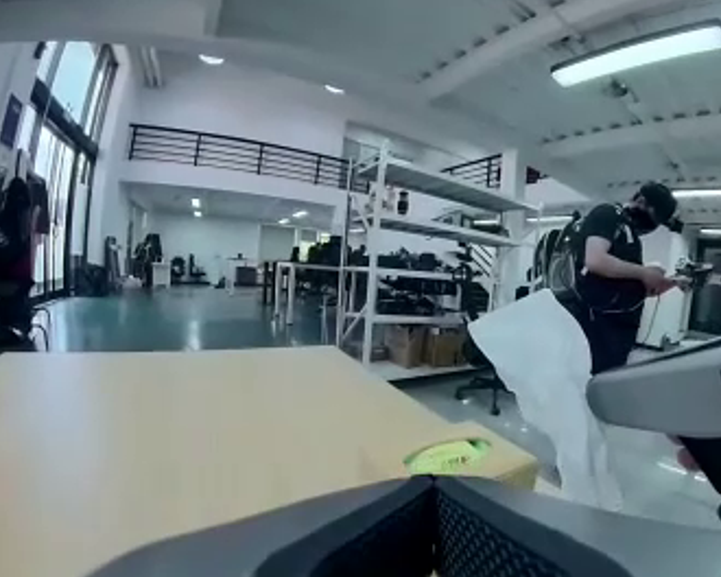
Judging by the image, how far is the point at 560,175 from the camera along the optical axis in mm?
3852

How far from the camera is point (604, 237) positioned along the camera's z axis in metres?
1.144

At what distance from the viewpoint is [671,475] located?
1.147 meters

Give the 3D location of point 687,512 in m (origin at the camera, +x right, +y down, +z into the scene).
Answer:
(1.488, 1.058, 0.860)

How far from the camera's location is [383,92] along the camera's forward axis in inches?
110.99

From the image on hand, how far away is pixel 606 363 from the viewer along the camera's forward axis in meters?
1.124

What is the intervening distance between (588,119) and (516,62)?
1.202 m

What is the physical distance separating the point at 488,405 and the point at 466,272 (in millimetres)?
1061

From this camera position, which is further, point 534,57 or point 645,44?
point 534,57

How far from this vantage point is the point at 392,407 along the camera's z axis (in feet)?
2.003

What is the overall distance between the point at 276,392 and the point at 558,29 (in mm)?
2489

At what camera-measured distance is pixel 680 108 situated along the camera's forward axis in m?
1.948

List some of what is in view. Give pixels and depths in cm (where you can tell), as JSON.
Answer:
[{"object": "tissue", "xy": [547, 387]}, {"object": "box", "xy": [464, 462], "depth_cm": 26.9}]

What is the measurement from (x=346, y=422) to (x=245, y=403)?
200mm

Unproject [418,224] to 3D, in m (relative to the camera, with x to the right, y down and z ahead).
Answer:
(0.459, -0.531, 2.644)

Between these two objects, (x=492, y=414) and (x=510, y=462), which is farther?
(x=492, y=414)

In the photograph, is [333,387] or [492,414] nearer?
[333,387]

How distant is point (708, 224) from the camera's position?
11.000ft
